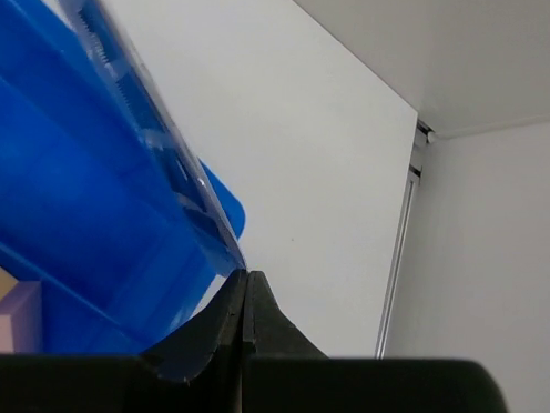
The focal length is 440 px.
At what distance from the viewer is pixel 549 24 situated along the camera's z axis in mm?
359

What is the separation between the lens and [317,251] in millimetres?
415

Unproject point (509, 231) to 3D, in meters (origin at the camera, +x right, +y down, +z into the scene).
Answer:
(0.254, 0.027, 0.474)

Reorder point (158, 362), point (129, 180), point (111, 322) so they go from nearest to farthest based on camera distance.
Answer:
point (158, 362)
point (111, 322)
point (129, 180)

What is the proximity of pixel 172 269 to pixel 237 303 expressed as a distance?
160 millimetres

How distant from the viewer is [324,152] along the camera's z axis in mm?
427

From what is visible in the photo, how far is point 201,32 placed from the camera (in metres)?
0.340

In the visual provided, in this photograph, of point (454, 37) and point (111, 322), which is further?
point (454, 37)

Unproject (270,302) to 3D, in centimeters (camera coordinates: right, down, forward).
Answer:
(-0.1, 2.4, 11.0)

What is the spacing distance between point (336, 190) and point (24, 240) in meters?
0.282

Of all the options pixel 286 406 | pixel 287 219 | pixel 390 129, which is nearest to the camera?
pixel 286 406

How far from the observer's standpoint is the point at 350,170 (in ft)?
1.485

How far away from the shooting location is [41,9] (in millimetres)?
190

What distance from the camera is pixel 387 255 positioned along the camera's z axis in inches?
19.27

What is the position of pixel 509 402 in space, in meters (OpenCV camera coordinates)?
(0.228, 0.190, 0.416)

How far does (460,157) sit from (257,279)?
0.489 meters

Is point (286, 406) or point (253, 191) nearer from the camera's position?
point (286, 406)

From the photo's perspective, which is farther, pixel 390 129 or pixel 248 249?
pixel 390 129

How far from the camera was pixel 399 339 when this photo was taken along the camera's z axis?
0.515m

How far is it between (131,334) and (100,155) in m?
0.115

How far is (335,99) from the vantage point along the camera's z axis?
44.0cm

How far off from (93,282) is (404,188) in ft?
1.203

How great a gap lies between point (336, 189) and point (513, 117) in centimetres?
22.9
